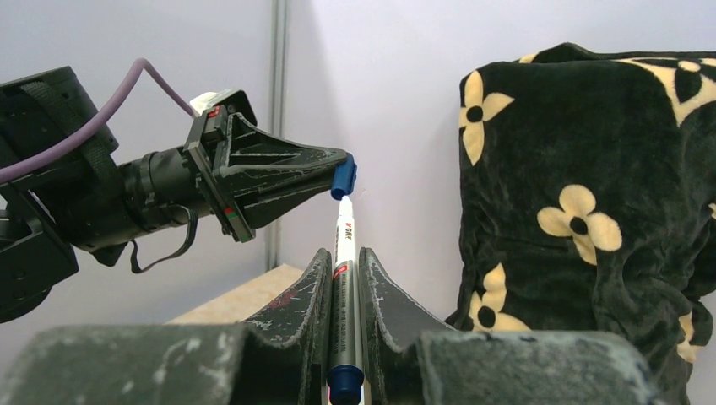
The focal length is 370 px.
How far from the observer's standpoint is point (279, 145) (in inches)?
10.91

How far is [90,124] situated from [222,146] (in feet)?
0.26

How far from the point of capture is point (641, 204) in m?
0.45

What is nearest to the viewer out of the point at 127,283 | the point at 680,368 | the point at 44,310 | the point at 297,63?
the point at 680,368

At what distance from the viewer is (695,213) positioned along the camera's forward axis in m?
0.47

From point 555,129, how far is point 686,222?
7.72 inches

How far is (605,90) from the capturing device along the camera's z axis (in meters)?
0.48

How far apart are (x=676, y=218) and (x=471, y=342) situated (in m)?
0.57

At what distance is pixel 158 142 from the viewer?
2.242 ft

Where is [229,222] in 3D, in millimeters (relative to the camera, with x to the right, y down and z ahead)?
(-90, 12, 255)

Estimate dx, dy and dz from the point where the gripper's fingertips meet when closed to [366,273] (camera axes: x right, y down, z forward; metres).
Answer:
(0.006, 0.001, -0.035)

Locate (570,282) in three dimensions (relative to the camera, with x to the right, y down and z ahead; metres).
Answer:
(0.271, 0.099, 0.464)

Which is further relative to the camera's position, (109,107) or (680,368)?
(680,368)

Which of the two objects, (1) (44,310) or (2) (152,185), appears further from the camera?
(1) (44,310)

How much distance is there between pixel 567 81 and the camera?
0.50 metres

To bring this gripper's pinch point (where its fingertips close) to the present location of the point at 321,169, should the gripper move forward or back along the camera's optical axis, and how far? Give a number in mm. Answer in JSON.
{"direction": "forward", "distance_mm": 96}

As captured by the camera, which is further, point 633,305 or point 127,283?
point 127,283

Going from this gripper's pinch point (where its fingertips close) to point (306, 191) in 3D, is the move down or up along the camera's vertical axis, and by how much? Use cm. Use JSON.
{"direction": "up", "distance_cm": 3.0}

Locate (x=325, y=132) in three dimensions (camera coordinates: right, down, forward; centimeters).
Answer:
(-8.1, -17.7, 89.8)

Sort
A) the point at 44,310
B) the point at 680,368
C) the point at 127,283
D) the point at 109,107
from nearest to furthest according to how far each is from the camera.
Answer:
the point at 109,107 → the point at 680,368 → the point at 44,310 → the point at 127,283

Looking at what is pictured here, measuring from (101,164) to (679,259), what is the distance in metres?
0.64

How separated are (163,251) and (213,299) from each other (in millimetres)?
156

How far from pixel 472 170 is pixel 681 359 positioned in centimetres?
37.3

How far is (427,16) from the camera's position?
0.74 metres

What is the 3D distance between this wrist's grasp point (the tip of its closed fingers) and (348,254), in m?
0.004

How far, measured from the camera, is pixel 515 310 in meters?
0.50

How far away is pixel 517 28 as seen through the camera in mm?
666
